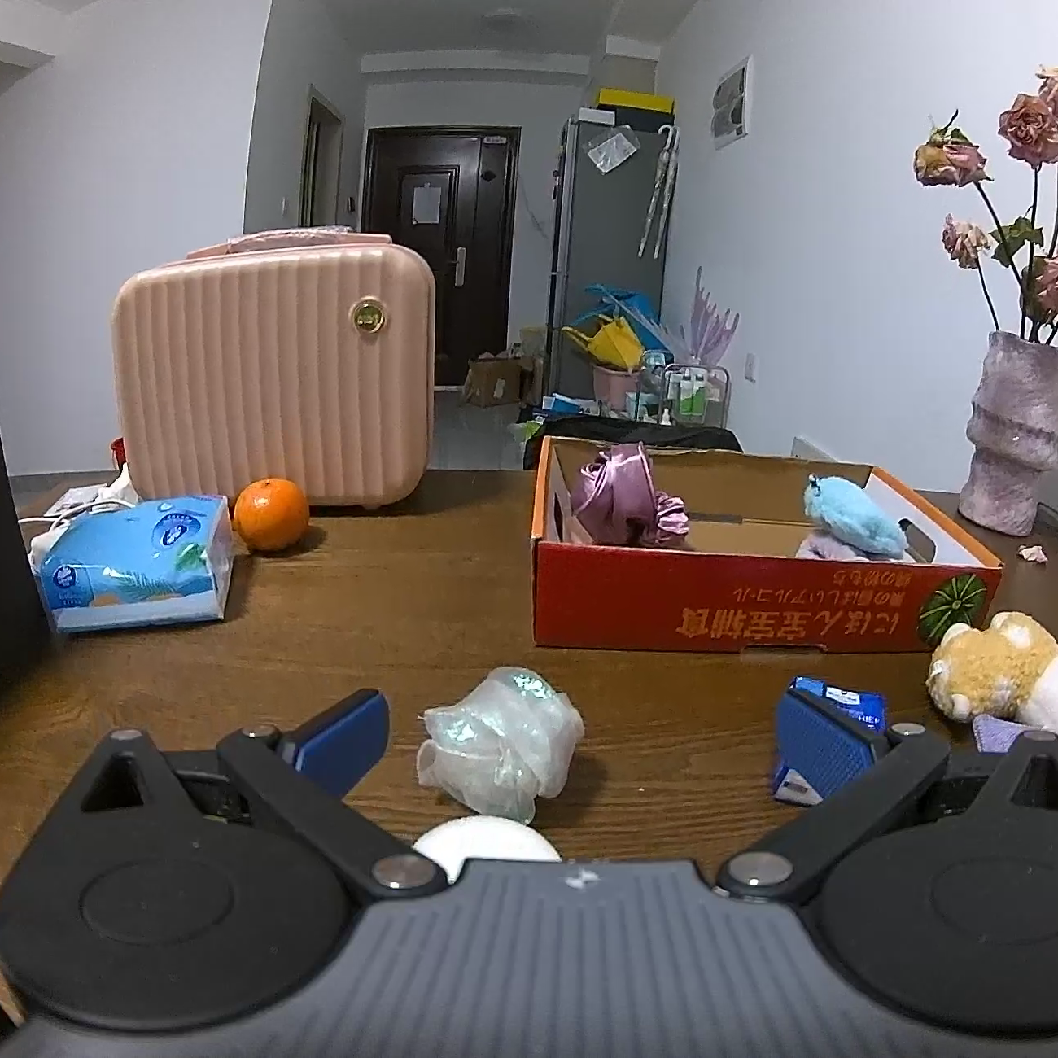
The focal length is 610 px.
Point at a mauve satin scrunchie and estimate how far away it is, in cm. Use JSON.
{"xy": [617, 501], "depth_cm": 39.7}
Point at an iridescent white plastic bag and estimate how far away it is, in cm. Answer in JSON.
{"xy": [499, 751], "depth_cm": 22.5}
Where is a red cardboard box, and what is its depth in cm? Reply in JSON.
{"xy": [739, 589], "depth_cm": 35.3}
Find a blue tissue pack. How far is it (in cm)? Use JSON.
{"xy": [150, 563], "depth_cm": 32.2}
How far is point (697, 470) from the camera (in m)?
0.560
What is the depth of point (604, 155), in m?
2.589
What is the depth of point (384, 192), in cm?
395.7
